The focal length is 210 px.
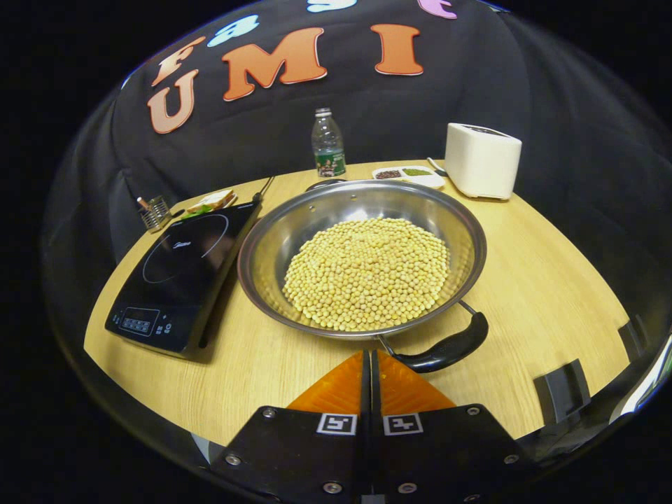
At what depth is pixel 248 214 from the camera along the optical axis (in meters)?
0.311

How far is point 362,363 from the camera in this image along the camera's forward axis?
0.112 meters

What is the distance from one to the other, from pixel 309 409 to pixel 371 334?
67 millimetres

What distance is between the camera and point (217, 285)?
0.705 ft

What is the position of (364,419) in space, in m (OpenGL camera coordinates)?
(0.008, -0.075, -0.057)

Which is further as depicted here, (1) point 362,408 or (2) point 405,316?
(2) point 405,316

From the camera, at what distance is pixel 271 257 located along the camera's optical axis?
0.240 metres

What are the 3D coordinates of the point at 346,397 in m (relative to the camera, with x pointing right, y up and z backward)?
(0.002, -0.076, -0.076)

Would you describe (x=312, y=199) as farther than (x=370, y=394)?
Yes

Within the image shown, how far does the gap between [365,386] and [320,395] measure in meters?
0.023

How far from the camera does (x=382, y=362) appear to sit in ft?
0.355

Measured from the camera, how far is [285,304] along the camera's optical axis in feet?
0.661

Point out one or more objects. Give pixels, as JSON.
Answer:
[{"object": "table", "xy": [535, 295]}, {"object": "cooktop", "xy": [182, 276]}]

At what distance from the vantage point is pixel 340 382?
0.298 ft

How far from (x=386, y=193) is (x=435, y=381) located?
259mm

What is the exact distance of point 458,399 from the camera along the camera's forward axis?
105 mm

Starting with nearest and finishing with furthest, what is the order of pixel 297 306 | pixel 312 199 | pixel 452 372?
1. pixel 452 372
2. pixel 297 306
3. pixel 312 199

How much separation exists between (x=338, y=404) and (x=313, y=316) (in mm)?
124
